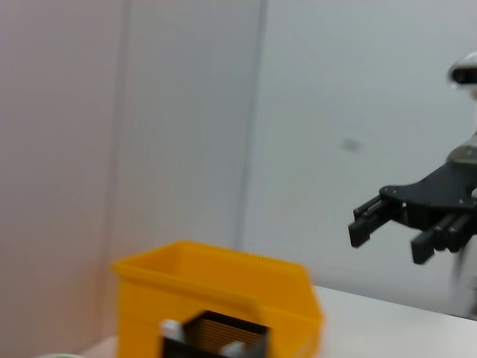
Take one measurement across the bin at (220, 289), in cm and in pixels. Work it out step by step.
Physical span ≈ 23.3 cm
Opposite edges: (117, 299), (317, 299)
Span in pixels = 317 - 117 = 200 px
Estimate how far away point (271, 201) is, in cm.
100.0
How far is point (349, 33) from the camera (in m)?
0.93
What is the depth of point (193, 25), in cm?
74.7
